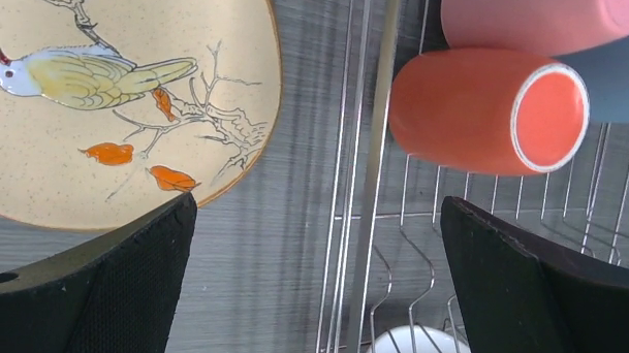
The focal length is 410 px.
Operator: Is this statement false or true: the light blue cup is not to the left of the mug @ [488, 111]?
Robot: true
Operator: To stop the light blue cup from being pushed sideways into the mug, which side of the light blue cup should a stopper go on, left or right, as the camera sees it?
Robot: left
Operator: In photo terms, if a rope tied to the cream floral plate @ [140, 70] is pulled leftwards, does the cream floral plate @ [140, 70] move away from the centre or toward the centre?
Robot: away from the centre
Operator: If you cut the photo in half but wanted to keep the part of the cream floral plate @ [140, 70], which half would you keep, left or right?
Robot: left
